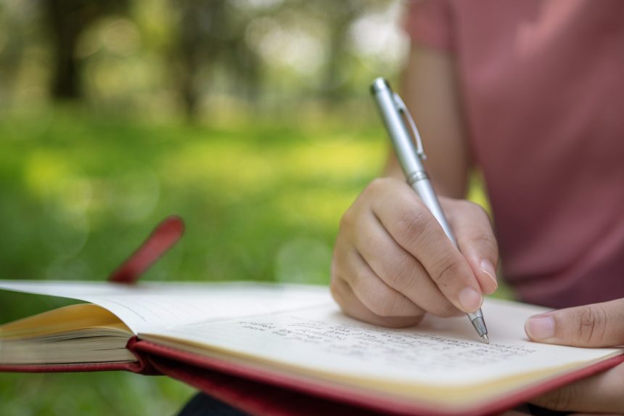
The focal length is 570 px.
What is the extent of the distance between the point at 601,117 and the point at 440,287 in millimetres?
482

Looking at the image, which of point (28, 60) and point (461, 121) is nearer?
point (461, 121)

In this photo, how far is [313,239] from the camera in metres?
2.49

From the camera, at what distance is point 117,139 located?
4.41m

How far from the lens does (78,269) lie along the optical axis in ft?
6.48

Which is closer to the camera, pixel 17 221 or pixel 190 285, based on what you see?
pixel 190 285

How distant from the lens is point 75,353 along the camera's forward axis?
612 millimetres

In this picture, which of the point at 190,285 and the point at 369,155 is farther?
the point at 369,155

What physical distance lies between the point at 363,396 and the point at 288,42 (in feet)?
39.6

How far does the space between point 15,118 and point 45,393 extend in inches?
183

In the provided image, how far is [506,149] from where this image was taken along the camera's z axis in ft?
3.26

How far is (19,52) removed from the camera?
14734 millimetres

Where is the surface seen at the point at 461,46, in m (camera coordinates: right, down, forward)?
(0.27, -0.29, 1.04)

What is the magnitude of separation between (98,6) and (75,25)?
0.44 m

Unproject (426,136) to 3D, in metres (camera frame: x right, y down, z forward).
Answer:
(0.21, -0.13, 1.05)

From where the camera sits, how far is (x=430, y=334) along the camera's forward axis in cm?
60

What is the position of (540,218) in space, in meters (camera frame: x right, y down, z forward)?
(0.39, 0.02, 0.98)

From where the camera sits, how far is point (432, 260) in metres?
0.57

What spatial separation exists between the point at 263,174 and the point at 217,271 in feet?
6.33

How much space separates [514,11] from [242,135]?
196 inches

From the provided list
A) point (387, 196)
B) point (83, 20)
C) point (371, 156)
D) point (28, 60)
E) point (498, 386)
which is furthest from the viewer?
point (28, 60)

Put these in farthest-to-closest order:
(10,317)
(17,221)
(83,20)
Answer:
(83,20) > (17,221) > (10,317)

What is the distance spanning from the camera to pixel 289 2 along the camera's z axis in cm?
1054
